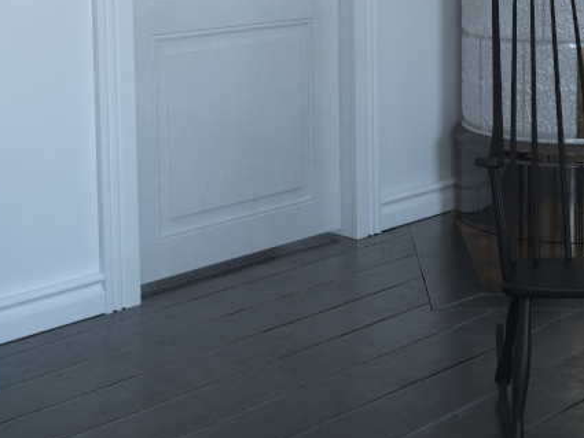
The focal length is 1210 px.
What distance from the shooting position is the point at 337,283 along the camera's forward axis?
378 cm

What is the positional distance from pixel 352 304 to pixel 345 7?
41.8 inches

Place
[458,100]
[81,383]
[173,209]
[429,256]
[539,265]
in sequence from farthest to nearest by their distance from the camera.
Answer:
[458,100] > [429,256] > [173,209] > [81,383] > [539,265]

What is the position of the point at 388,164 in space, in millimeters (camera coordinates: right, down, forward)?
(341, -196, 4330)

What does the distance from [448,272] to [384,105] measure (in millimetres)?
704

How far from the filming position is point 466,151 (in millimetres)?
4332

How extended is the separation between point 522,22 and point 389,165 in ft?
2.31

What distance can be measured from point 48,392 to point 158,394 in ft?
0.88

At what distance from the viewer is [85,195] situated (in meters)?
3.45

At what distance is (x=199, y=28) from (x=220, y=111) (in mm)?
282

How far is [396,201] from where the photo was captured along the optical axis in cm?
437

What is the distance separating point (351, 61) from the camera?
4.10 meters

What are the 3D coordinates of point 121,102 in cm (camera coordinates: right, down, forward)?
(-48, -33, 344)

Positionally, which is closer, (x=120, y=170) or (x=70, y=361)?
(x=70, y=361)

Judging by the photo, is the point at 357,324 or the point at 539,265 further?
the point at 357,324

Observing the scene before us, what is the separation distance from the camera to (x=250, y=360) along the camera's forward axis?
10.5 ft

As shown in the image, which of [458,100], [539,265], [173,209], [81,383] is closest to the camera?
[539,265]

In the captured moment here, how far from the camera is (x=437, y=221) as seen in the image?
4446 millimetres

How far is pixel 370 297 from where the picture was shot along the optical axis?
365 centimetres

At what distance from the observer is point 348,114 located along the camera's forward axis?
13.6ft

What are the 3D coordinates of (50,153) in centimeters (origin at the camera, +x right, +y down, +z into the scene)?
(-66, -18, 334)

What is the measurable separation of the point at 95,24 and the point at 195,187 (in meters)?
0.68
